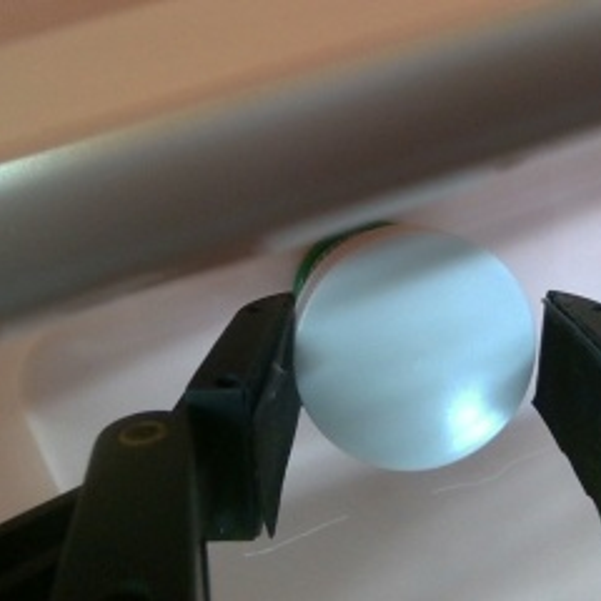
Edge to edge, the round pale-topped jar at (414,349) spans 37 mm.
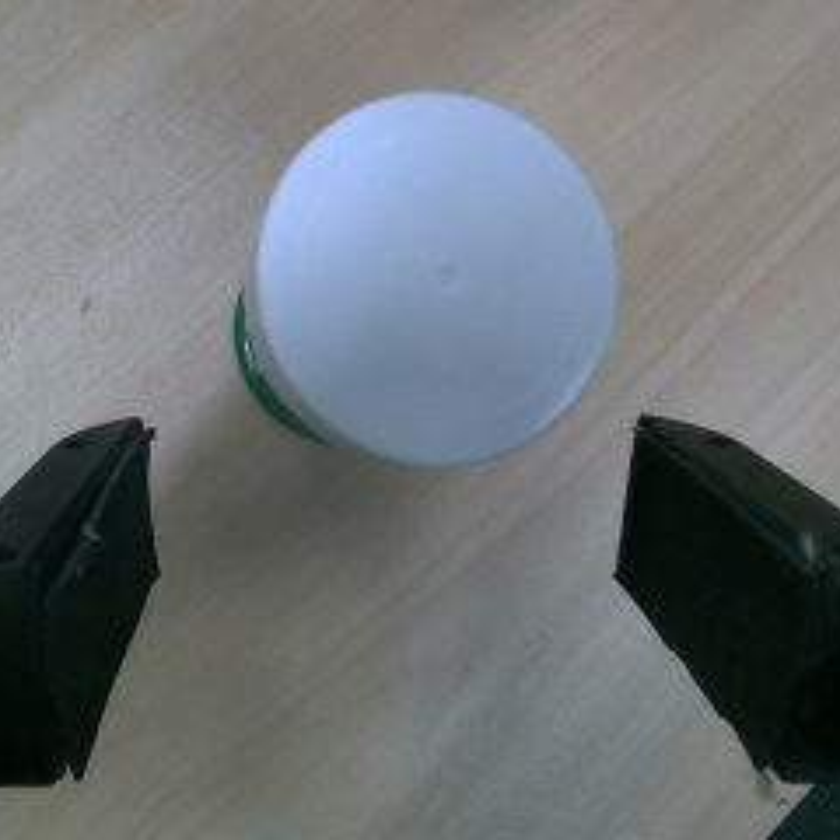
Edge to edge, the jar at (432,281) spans 40 mm.
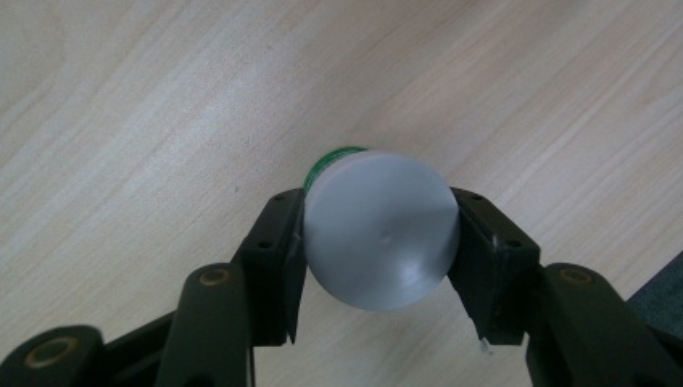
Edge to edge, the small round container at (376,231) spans 38 mm.
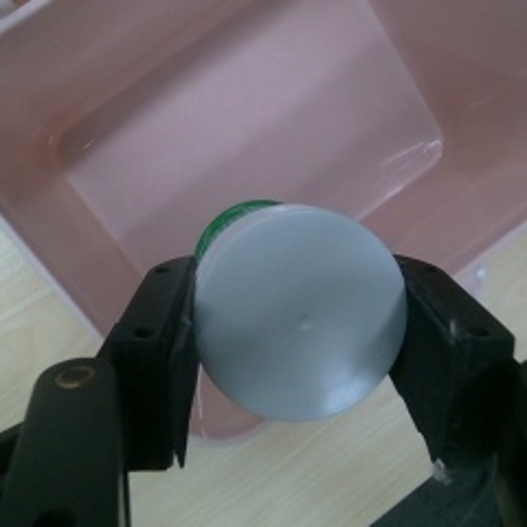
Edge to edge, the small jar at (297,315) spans 39 mm.
